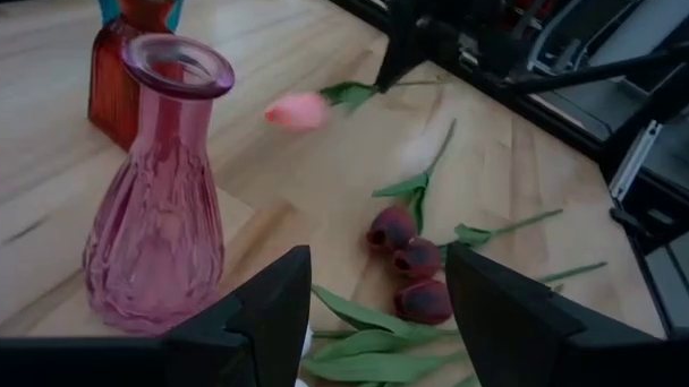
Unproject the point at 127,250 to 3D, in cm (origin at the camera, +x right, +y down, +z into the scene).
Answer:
(-9.4, 2.5, 15.8)

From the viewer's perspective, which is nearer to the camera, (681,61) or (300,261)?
(300,261)

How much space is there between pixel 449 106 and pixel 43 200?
52.4cm

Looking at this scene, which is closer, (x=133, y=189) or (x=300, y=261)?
(x=300, y=261)

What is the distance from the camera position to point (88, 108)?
27.5 cm

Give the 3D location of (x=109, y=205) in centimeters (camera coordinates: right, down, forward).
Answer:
(-9.9, 0.5, 15.5)

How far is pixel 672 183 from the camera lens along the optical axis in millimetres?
714

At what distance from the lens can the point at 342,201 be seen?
1.083 ft

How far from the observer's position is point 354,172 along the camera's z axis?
36.7 centimetres

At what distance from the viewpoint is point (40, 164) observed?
0.783 ft

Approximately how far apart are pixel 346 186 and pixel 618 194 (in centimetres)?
53.5

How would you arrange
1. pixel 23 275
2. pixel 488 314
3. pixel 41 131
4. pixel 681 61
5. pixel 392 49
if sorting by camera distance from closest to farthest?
pixel 488 314
pixel 23 275
pixel 41 131
pixel 392 49
pixel 681 61

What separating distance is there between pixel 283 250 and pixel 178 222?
0.382 ft

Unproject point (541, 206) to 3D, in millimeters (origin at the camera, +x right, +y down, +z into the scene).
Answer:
(260, 17, 480)

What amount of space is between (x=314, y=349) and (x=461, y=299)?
156mm

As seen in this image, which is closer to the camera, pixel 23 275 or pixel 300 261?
pixel 300 261

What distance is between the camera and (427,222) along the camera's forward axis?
360mm

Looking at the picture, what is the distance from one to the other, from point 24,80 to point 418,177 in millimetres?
353

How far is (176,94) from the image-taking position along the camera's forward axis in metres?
0.114

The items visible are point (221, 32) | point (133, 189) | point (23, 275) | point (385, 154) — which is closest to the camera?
point (133, 189)

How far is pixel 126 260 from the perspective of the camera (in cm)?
16.0

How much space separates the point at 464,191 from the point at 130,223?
35.7 centimetres

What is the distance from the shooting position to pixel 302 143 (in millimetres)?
365
